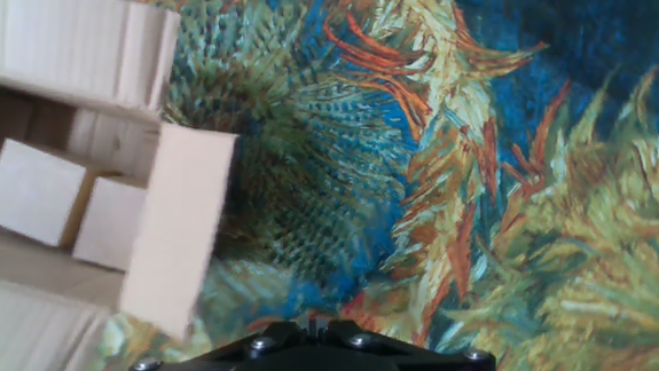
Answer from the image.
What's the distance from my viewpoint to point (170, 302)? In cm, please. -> Approximately 25.9 cm
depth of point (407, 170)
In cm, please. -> Approximately 42.3 cm
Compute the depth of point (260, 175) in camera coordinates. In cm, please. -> Approximately 42.2 cm
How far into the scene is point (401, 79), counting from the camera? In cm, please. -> Approximately 42.6 cm
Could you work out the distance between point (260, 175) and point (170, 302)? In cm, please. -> Approximately 17.7 cm
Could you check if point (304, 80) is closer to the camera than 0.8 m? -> Yes
